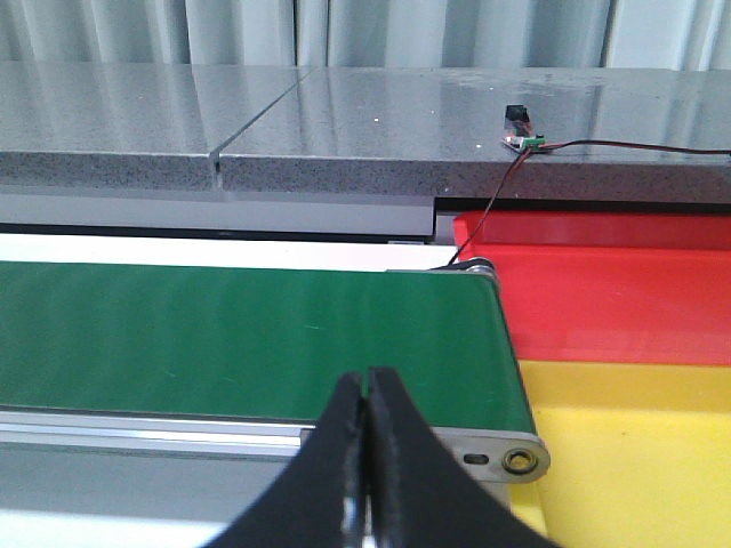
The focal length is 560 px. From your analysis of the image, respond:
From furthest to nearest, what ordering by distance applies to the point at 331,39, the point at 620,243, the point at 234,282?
the point at 331,39 > the point at 620,243 > the point at 234,282

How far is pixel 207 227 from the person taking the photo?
0.618 meters

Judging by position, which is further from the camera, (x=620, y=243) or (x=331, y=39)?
(x=331, y=39)

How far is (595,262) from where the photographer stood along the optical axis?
558mm

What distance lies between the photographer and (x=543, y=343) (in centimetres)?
43.7

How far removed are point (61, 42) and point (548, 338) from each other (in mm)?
1303

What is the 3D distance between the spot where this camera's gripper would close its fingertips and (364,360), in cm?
19.2

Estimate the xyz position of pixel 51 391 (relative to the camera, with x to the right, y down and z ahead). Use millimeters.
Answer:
(-157, 66, 287)

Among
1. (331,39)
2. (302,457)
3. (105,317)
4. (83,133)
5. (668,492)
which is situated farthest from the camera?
(331,39)

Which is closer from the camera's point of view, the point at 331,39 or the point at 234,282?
the point at 234,282

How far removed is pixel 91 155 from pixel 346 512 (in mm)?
589

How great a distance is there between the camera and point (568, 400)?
36.9 centimetres

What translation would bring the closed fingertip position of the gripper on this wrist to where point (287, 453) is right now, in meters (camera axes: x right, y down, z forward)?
(-0.039, 0.061, 0.155)

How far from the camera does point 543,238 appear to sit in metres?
0.578

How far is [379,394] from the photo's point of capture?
0.332 feet

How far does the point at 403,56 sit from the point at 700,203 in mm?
805

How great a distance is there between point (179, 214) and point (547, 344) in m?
0.399

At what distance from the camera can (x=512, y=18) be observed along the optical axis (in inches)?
46.09

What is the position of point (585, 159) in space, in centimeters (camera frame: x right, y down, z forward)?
(21.5, -9.8, 54.4)

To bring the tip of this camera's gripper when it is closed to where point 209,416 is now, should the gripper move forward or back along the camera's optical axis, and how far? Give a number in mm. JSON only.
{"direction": "forward", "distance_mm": 155}

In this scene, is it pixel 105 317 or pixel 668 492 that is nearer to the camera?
pixel 668 492

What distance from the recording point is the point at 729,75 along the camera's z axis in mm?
1025

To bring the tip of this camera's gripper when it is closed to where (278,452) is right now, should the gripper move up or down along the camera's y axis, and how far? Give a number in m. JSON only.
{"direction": "down", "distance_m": 0.060}

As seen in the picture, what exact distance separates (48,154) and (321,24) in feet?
2.446

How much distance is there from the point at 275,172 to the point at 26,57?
1.055m

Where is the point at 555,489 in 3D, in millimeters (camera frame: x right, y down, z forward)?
(107, 126, 313)

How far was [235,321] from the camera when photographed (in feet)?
1.121
